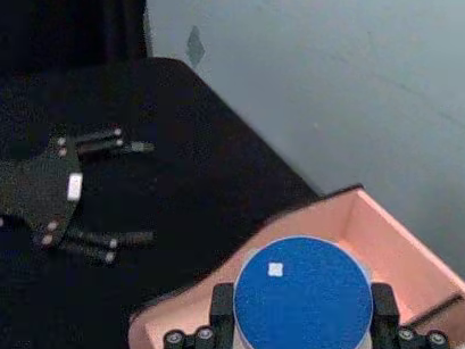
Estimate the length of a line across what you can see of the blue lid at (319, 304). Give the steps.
Actual size ≈ 4.6 cm
Endpoints: (234, 304), (372, 304)
Size in pixels = 372 − 234 = 138 px
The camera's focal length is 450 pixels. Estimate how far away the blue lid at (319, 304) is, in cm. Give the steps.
Depth = focal length × actual size / size in pixels = 450 × 4.6 / 138 = 15.0 cm
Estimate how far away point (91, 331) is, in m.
0.376
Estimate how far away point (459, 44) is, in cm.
34.3
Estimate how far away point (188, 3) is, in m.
0.736
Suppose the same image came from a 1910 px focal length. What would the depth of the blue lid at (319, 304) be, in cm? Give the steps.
Depth = focal length × actual size / size in pixels = 1910 × 4.6 / 138 = 63.7 cm
